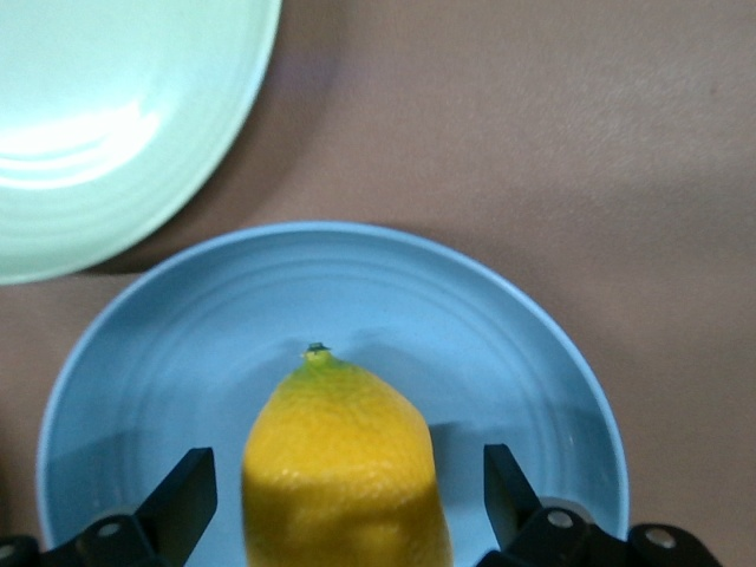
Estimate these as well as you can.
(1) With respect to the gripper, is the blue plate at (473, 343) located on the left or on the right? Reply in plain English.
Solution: Right, that's it.
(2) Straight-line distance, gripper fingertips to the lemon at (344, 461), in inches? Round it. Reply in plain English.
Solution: 2 inches, roughly.
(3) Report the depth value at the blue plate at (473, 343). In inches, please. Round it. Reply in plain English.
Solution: 6 inches.
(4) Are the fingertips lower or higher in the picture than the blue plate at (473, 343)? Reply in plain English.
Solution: The fingertips are lower in the picture.
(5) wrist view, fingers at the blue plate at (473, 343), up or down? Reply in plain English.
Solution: Shift up, then it points at the blue plate at (473, 343).
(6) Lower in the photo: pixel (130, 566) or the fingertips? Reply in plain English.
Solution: In the photo, pixel (130, 566) appears lower than the fingertips.
